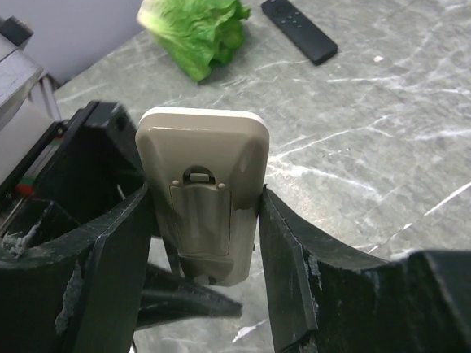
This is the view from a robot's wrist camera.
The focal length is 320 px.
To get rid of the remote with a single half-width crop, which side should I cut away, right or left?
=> right
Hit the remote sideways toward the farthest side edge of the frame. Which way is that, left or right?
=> left
